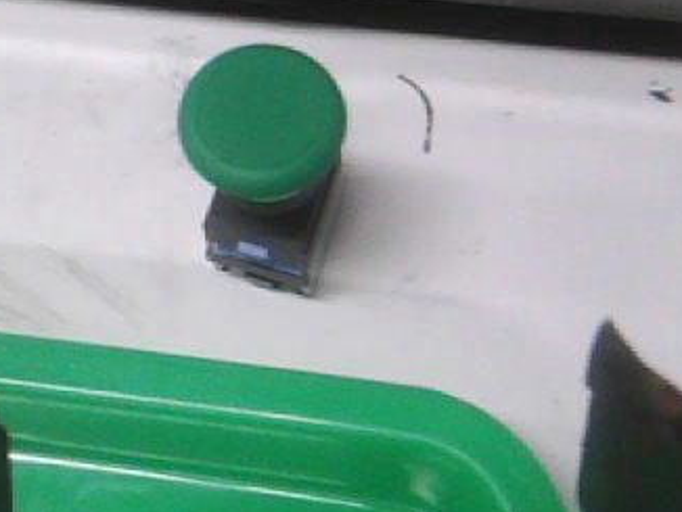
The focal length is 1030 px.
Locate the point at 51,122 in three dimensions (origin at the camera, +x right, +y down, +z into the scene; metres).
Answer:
(-0.089, -0.041, 0.309)

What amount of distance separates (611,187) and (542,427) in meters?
0.074

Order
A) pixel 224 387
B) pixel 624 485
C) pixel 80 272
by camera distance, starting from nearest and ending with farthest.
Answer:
1. pixel 624 485
2. pixel 224 387
3. pixel 80 272

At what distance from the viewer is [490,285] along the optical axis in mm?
291

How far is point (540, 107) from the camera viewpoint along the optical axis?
1.029 feet

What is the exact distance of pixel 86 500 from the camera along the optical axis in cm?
26.7

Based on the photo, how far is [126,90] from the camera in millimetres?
314

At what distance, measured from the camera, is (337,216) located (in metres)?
0.296

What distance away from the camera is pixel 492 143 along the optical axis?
30.8 cm

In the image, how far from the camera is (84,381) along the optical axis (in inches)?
9.70

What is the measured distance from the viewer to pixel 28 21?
322 mm

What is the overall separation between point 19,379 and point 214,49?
0.126 metres

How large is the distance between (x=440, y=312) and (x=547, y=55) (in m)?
0.092

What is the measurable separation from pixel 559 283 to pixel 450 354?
1.47 inches

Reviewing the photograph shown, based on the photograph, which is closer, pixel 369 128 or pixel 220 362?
pixel 220 362

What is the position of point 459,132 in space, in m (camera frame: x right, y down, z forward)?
(0.035, -0.037, 0.310)

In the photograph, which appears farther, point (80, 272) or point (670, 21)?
point (670, 21)

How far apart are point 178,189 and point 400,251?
6.7 centimetres

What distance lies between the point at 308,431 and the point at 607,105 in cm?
14.1

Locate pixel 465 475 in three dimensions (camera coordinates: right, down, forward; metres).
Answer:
(0.028, 0.050, 0.247)

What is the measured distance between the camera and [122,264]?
11.42 inches

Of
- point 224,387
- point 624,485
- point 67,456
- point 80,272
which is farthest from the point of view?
point 80,272
